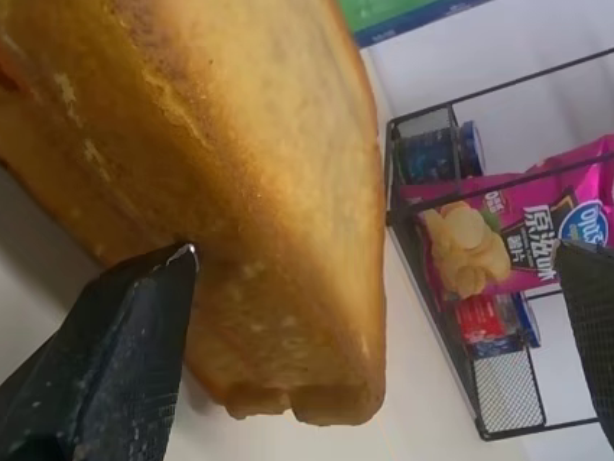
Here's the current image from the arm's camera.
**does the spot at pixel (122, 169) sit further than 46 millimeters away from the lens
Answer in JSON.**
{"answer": true}

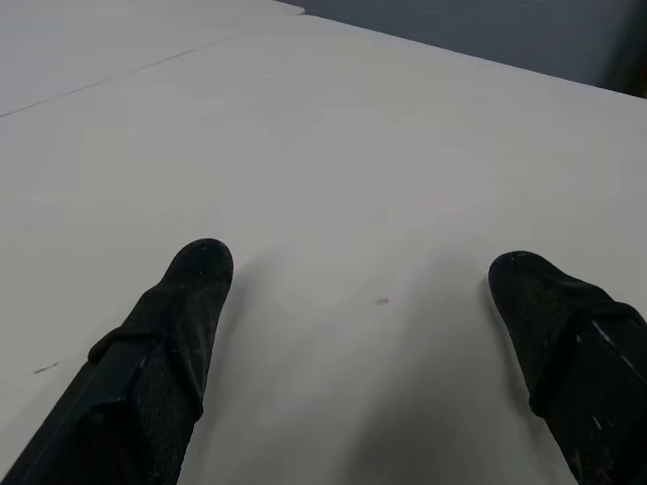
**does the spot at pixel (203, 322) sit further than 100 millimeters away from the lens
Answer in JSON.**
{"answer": false}

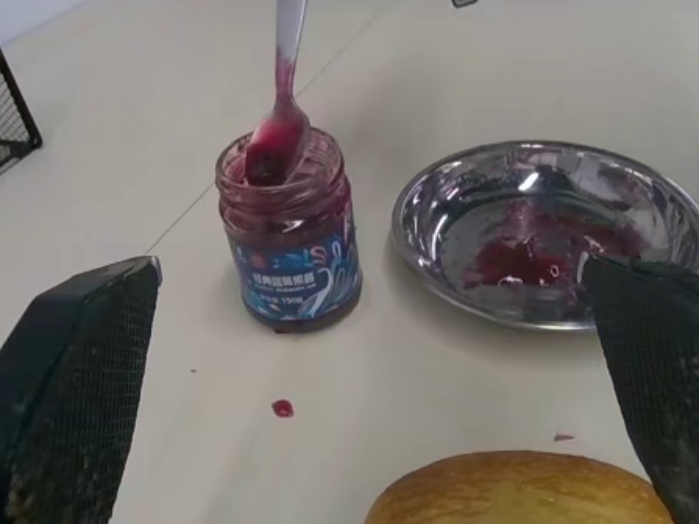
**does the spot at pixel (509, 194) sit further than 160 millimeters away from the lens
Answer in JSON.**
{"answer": true}

